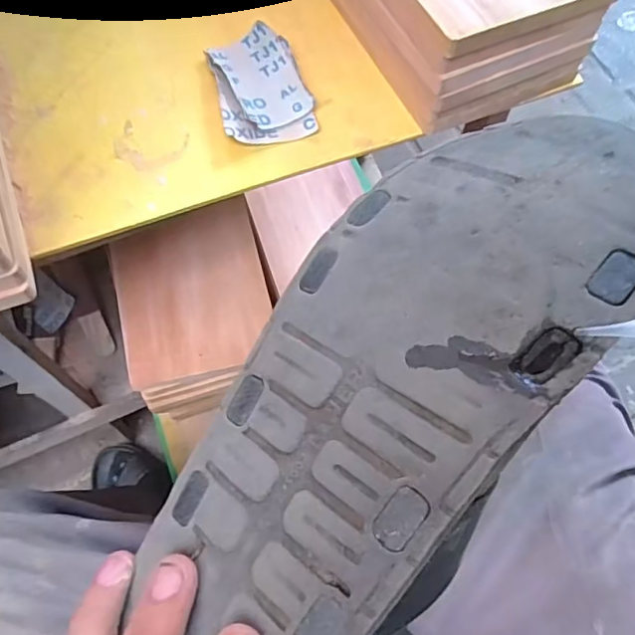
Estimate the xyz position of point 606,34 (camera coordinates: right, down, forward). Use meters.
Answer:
(0.708, -0.693, 1.374)

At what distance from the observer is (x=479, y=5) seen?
38.5cm

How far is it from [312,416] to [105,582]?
0.094 meters

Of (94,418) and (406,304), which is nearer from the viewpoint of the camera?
(406,304)

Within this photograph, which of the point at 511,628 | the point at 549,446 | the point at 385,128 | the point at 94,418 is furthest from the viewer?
the point at 94,418

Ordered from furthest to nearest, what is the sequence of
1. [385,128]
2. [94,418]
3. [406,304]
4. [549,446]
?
[94,418], [549,446], [385,128], [406,304]

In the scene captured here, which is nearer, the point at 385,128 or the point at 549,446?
the point at 385,128

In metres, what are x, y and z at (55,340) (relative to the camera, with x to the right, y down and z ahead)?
(-0.366, 0.033, 0.784)

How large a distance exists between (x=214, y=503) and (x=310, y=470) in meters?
0.039

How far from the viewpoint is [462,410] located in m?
0.163

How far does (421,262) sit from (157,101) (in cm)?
35.6

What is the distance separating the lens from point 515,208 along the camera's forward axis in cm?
18.6

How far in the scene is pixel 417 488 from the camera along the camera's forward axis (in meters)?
0.162

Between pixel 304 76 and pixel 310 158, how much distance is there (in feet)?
0.298

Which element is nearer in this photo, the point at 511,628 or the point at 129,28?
the point at 511,628

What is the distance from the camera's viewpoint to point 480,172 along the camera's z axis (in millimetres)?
202

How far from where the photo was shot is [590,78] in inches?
52.32

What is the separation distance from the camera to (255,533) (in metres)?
0.181

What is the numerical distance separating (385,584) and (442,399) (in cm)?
5.4

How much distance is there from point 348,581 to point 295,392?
62mm

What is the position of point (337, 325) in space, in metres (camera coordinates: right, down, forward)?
(0.007, 0.003, 0.197)

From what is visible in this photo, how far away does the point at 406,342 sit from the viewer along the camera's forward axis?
7.15 inches

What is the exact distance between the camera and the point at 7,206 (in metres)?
0.391
